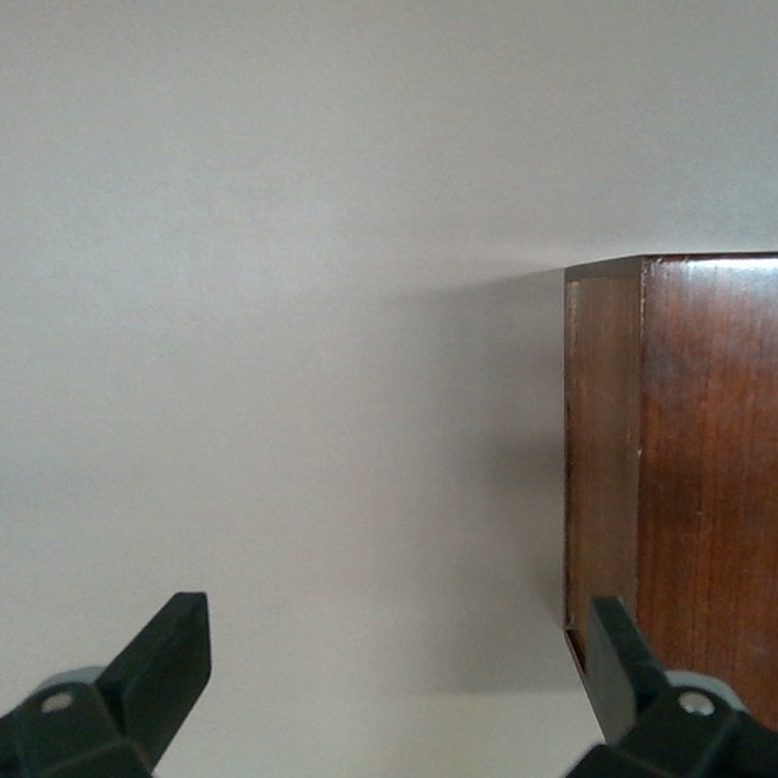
Is the separation between the block at pixel (767, 403) and the tool tip below 20 centimeters? no
